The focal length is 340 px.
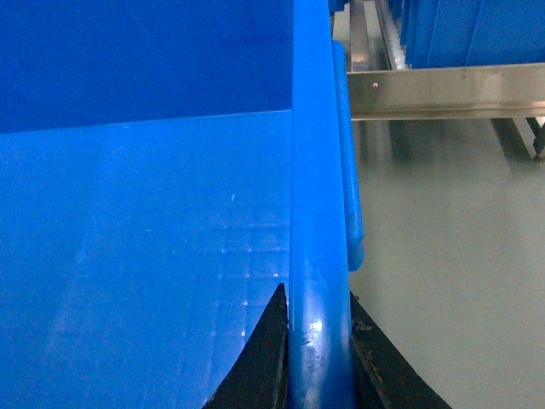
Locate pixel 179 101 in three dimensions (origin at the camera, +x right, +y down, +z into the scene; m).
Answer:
(-0.092, -0.100, 0.310)

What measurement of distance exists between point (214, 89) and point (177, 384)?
0.760ft

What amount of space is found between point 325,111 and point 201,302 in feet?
0.607

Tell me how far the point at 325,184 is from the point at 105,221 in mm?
257

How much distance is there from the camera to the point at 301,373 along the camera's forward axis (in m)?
0.072

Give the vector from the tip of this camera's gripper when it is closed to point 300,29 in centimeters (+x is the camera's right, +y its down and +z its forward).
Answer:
(-0.1, -9.7, 3.6)

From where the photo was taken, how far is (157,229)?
0.286 meters

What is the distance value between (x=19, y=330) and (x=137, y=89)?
0.218m

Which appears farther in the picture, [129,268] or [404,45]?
[404,45]

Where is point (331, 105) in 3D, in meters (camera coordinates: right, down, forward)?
(0.018, -0.036, 0.117)

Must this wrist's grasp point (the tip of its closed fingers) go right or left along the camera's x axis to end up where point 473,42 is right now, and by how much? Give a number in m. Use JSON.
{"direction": "right", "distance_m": 0.289}

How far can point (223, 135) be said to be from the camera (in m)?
0.312

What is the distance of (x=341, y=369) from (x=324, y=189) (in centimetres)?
4.9

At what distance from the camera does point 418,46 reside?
1.790 feet

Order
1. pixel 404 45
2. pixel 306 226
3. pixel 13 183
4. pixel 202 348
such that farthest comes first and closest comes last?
pixel 404 45
pixel 13 183
pixel 202 348
pixel 306 226

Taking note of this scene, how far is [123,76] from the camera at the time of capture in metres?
0.285

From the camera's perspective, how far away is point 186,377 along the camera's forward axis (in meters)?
0.227

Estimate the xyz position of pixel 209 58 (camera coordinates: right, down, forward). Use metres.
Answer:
(-0.054, -0.118, 0.260)

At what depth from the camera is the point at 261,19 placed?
224 millimetres

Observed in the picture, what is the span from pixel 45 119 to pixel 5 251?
0.134 metres

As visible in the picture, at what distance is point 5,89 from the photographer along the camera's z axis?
0.979 ft

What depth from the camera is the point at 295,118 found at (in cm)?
11.6

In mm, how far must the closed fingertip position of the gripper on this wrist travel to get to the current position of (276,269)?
154

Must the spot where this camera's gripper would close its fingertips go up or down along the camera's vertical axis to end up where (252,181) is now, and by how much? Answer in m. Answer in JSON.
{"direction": "up", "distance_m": 0.049}

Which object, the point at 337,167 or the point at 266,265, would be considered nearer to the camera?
the point at 337,167

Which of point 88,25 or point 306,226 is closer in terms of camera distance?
point 306,226

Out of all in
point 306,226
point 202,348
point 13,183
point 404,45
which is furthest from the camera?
point 404,45
